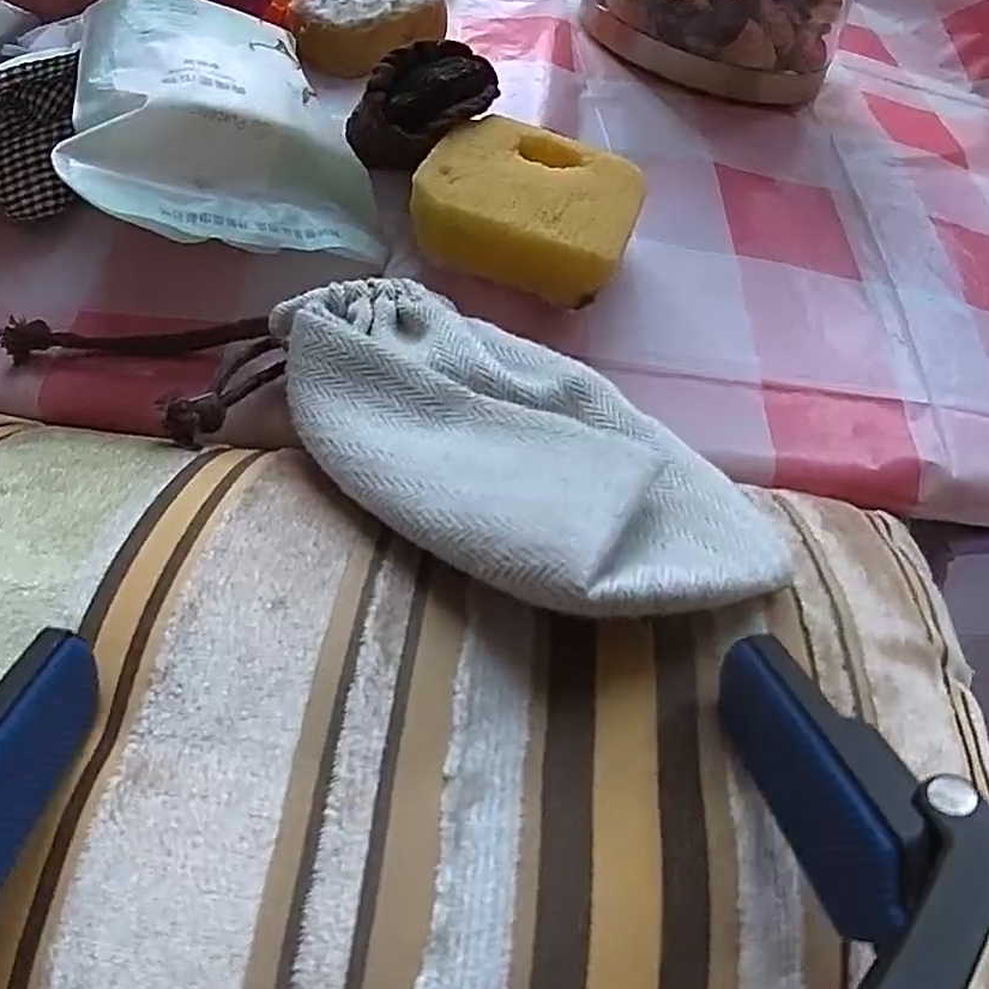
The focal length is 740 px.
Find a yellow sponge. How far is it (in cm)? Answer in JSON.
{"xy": [514, 205], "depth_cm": 20.7}
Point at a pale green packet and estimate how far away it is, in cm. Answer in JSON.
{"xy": [201, 134], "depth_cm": 19.2}
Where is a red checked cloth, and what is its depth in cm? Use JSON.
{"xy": [934, 291], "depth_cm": 23.8}
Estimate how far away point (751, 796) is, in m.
0.097
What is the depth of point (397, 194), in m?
0.254
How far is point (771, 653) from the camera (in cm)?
9.9
